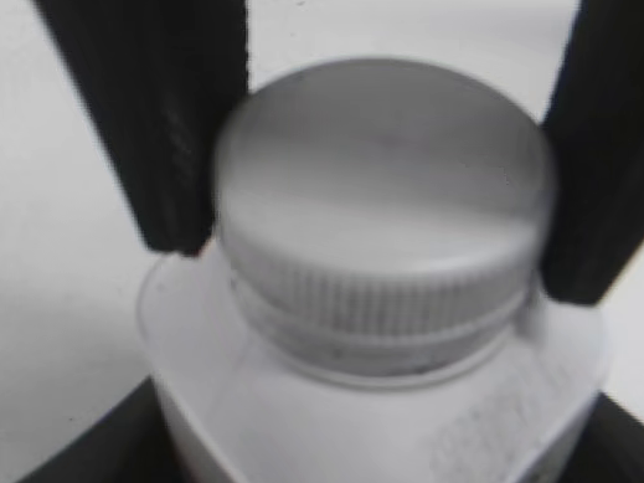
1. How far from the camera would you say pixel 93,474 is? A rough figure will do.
Around 8cm.
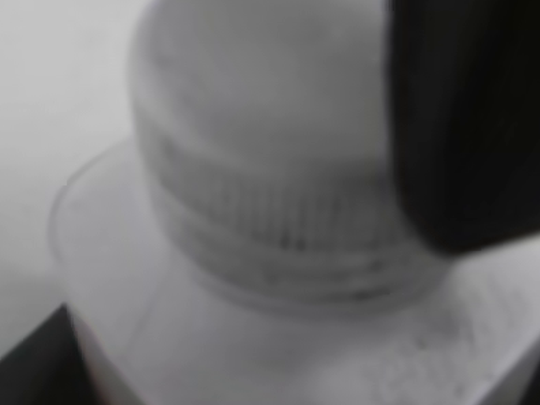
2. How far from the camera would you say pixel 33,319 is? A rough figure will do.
Around 15cm.
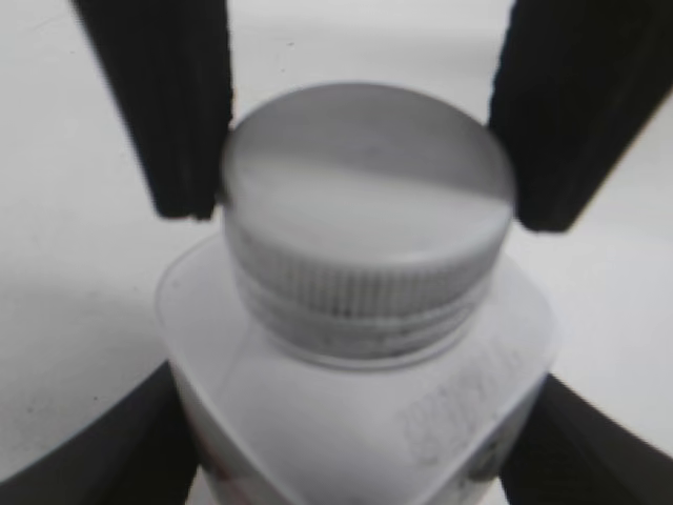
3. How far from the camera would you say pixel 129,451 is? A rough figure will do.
Around 8cm.
